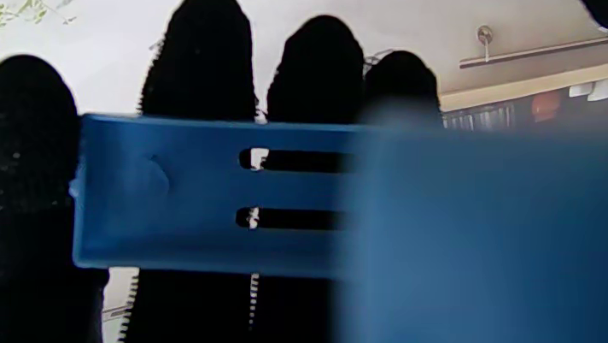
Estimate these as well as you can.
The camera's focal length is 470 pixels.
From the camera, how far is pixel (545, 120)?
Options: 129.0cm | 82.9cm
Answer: 82.9cm
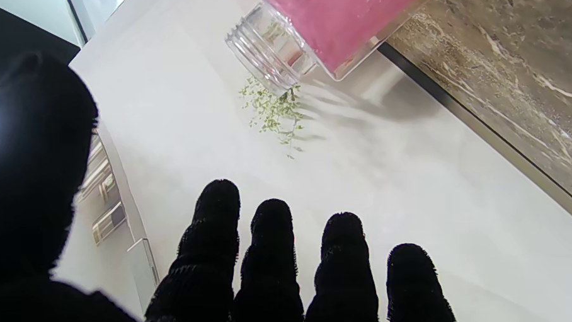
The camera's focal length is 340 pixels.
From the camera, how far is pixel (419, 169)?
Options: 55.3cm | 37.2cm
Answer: 55.3cm
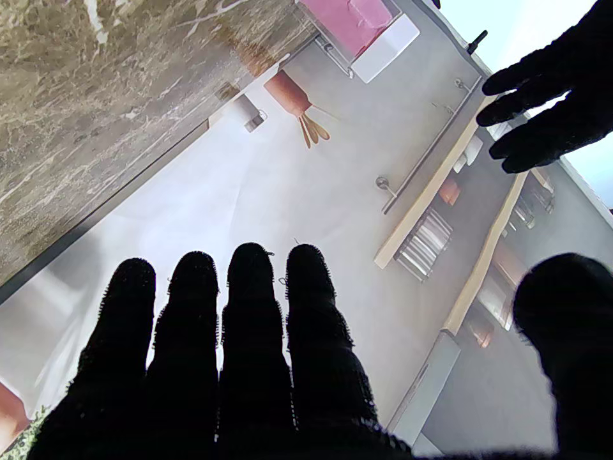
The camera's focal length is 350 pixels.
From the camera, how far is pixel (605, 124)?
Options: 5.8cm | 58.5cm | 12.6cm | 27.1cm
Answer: 27.1cm
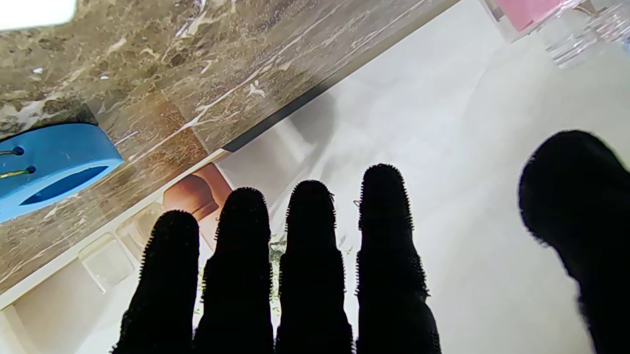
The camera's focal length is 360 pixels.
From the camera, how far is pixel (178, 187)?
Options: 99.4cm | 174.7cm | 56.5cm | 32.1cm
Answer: 56.5cm
